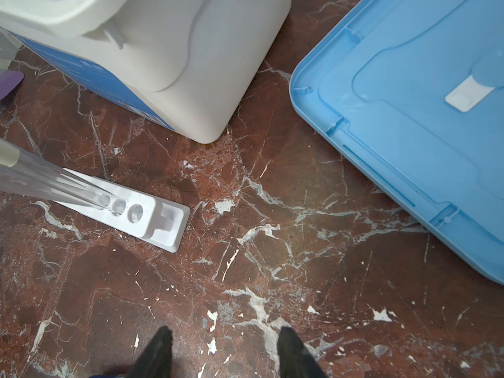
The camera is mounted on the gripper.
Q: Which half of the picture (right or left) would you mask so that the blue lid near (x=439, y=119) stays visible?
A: left
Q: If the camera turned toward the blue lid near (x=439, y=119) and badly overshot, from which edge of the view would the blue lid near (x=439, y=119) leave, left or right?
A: left
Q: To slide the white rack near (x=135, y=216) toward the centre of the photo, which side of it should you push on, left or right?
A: left
